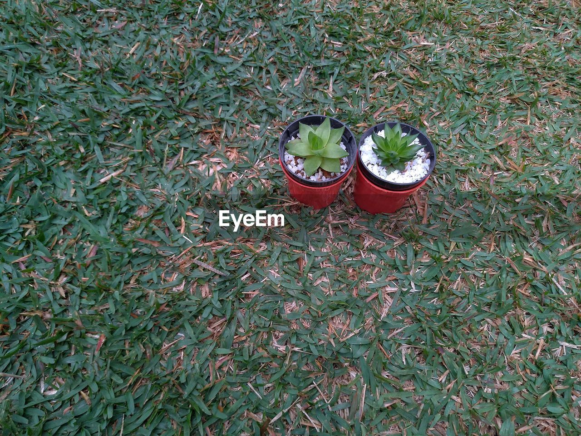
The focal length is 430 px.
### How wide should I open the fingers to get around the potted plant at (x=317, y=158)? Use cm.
About 6.5cm, judging by the image.

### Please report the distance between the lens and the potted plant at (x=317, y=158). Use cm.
It's 35.7cm away.

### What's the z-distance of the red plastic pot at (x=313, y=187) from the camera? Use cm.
It's about 36.4cm away.

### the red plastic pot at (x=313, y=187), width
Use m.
About 0.066m, judging by the image.

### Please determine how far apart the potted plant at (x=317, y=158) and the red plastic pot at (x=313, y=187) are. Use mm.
Somewhere around 25mm.

